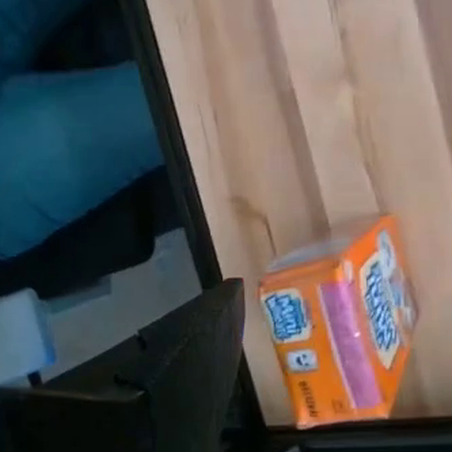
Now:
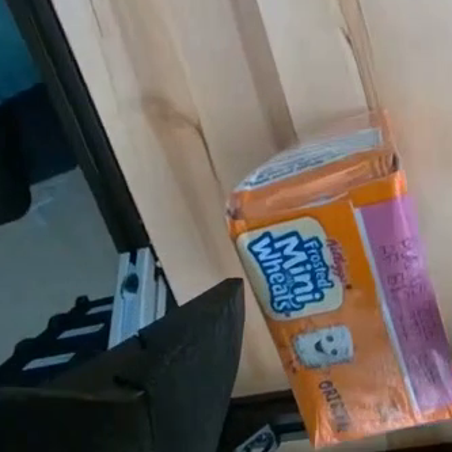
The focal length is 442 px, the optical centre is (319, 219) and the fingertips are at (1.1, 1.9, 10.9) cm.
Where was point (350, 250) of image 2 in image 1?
[314, 306]
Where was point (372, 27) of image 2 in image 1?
[382, 159]
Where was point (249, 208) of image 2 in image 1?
[268, 280]
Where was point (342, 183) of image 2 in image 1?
[313, 270]
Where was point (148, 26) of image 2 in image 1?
[239, 153]
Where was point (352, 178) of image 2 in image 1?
[319, 268]
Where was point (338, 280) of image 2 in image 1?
[308, 322]
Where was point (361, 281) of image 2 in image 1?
[320, 324]
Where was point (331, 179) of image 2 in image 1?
[309, 268]
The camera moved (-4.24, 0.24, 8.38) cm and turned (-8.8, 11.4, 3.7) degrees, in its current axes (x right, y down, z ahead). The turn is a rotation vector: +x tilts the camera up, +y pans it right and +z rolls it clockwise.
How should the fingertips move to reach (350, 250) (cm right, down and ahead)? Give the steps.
Match in image 1: (314, 306)
Lens distortion: small
Without the rotation = (314, 306) rotated by (8.8, -11.4, -3.7) degrees = (229, 241)
Shift in x = 229 - 350 = -121 px
Pixels from centre = 229 - 319 = -90 px
Depth = (focal length * move right - pixels from centre * move ahead) / shift = (442 * (-4.24) - (-90) * 8.38) / (-121) = (-1874.08 - (-754.2)) / (-121) = -1119.88 / (-121) = 9.3 cm
Right of the camera = (x - centre x) * depth / focal length = (350 - 319) * 9.3 / 442 = 0.7 cm
Down from the camera = (y - centre y) * depth / focal length = (250 - 219) * 9.3 / 442 = 0.7 cm
Offset = (right, down, depth) - fingertips = (0.7, 0.7, 9.3) - (1.1, 1.9, 10.9) = (-0.4, -1.2, -1.6) cm
Between the fingers? maybe
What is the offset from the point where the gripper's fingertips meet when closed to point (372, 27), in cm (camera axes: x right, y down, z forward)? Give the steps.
Match in image 1: (382, 159)
Lens distortion: small
Without the rotation = (382, 159) rotated by (8.8, -11.4, -3.7) degrees = (288, 87)
Shift in x = 288 - 372 = -84 px
Pixels from centre = 288 - 319 = -31 px
Depth = (focal length * move right - pixels from centre * move ahead) / shift = (442 * (-4.24) - (-31) * 8.38) / (-84) = (-1874.08 - (-259.78)) / (-84) = -1614.3 / (-84) = 19.2 cm
Right of the camera = (x - centre x) * depth / focal length = (372 - 319) * 19.2 / 442 = 2.3 cm
Down from the camera = (y - centre y) * depth / focal length = (27 - 219) * 19.2 / 442 = -8.3 cm
Offset = (right, down, depth) - fingertips = (2.3, -8.3, 19.2) - (1.1, 1.9, 10.9) = (1.2, -10.2, 8.3) cm
Between the fingers? no
